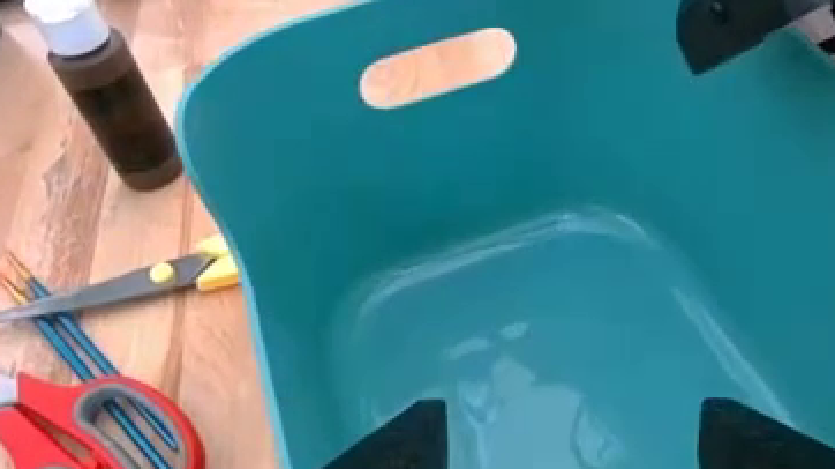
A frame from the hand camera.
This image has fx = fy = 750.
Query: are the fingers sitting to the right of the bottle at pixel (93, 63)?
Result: yes
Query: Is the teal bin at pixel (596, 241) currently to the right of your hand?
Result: yes
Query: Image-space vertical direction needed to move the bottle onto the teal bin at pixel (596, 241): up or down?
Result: down
